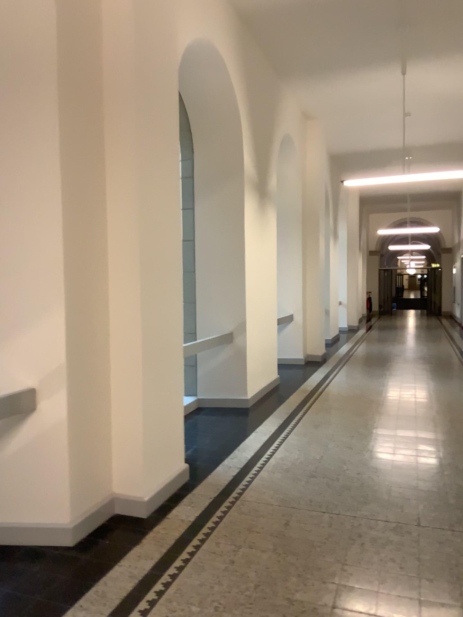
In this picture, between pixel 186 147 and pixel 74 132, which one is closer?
pixel 74 132

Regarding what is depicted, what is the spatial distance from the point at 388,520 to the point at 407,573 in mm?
600

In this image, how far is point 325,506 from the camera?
3.55 m

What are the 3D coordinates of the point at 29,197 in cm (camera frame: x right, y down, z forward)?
(-120, -64, 303)

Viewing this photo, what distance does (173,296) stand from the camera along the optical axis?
12.5 ft

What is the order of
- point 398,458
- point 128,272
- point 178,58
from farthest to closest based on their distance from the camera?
point 398,458 > point 178,58 > point 128,272

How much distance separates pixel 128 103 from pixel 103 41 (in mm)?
427

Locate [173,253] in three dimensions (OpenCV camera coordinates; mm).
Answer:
(-435, -397, 3791)

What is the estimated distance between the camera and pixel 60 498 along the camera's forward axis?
3.11 metres

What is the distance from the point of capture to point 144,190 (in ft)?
11.1

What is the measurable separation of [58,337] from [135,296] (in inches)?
22.7

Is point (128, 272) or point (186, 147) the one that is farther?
point (186, 147)

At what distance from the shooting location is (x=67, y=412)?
307 centimetres

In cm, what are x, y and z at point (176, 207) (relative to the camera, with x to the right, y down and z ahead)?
(-43, -75, 389)

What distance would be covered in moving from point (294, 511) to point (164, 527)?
2.90ft

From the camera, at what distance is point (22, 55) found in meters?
2.98

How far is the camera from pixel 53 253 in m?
3.05

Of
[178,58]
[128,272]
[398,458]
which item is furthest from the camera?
[398,458]

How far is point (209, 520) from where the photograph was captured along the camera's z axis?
3.37 m

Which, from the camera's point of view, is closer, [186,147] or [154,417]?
[154,417]

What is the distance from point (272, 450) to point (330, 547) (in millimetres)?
1710

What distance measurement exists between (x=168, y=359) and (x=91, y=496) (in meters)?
1.05

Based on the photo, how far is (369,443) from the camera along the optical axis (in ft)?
15.9
